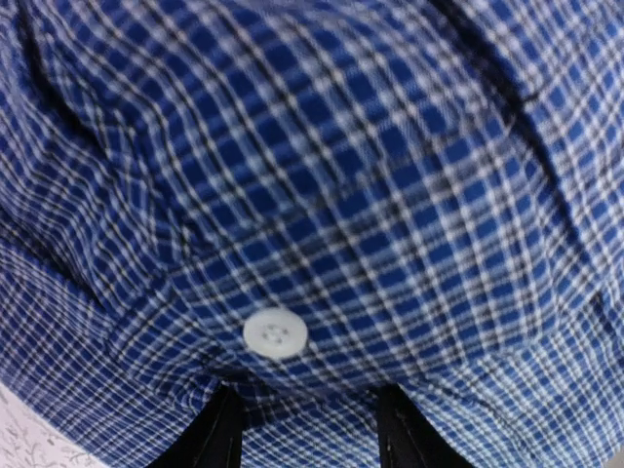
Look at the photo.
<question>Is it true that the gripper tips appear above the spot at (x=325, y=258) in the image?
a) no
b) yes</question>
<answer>a</answer>
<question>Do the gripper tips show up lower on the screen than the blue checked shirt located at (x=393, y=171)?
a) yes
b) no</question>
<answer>a</answer>
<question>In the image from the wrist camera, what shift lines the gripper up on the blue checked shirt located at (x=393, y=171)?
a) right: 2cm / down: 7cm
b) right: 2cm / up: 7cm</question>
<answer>b</answer>
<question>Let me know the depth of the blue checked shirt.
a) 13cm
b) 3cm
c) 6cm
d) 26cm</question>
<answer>c</answer>
